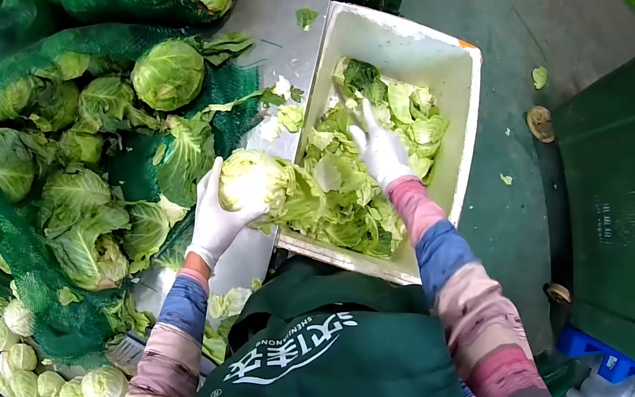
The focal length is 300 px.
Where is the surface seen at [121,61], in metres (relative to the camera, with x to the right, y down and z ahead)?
(-0.400, -0.298, 0.494)

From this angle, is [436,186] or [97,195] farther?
[436,186]

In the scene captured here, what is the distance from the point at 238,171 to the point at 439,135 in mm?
689

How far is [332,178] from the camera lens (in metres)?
0.747

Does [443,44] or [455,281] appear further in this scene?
[443,44]

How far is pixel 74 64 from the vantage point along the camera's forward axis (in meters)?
0.392

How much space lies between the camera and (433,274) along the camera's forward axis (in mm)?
354

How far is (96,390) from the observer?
1.413 feet

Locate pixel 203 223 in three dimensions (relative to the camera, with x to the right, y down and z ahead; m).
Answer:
(-0.167, 0.036, 0.422)

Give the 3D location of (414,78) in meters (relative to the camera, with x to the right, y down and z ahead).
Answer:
(0.356, -0.420, 0.987)

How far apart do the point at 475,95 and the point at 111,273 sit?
92.7 cm

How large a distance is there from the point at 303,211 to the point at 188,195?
0.734 feet

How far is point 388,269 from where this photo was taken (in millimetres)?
676

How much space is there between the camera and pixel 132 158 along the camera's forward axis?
0.589m

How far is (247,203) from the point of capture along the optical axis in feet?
1.480

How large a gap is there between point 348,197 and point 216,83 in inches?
16.33

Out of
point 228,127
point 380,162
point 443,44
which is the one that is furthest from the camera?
point 443,44

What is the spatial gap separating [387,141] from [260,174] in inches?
7.98

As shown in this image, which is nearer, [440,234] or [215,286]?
[440,234]

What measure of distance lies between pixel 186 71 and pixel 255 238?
1.129ft

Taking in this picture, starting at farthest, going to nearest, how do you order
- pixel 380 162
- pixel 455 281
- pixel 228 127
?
pixel 228 127 → pixel 380 162 → pixel 455 281

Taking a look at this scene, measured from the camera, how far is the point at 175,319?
12.88 inches

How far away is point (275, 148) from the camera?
0.591m
